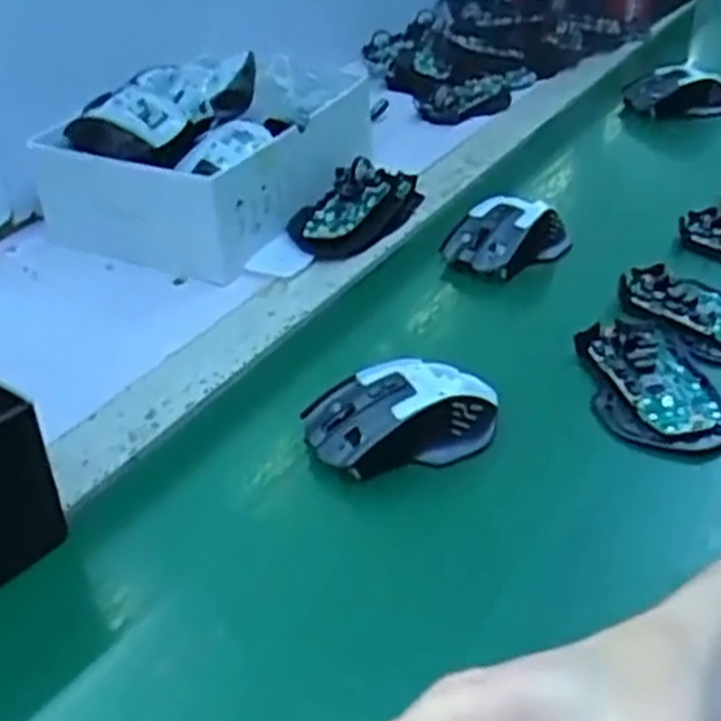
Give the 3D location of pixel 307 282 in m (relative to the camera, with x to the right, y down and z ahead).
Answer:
(-0.040, -0.059, 0.676)

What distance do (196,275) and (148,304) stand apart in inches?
1.78

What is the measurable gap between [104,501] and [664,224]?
74.9cm

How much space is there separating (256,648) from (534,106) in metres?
0.705

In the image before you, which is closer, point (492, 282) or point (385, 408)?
point (385, 408)

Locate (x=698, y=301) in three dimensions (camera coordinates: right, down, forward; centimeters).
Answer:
(22.8, -4.0, 60.7)

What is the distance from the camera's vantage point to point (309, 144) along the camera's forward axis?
735 millimetres

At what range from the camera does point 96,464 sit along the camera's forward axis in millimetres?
520

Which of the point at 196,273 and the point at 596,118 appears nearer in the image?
the point at 196,273

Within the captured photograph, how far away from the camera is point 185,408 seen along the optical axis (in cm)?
55.8

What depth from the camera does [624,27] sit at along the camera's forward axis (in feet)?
3.718

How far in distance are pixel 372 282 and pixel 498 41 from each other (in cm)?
52.6

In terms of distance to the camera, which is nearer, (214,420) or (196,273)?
(214,420)

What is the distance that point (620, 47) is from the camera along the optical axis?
1.112 m

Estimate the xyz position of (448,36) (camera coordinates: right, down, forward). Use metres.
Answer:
(0.103, -0.379, 1.039)

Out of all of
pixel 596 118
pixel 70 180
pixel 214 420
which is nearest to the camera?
pixel 214 420

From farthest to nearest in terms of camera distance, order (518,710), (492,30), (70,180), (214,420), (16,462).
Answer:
(492,30), (70,180), (214,420), (16,462), (518,710)

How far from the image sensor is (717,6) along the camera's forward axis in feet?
4.217

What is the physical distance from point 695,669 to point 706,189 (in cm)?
82.9

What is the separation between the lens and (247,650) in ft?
1.470

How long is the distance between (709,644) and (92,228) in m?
0.608

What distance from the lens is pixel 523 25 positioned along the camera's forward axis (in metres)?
1.056

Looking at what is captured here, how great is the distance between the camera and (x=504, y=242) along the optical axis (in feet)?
2.170
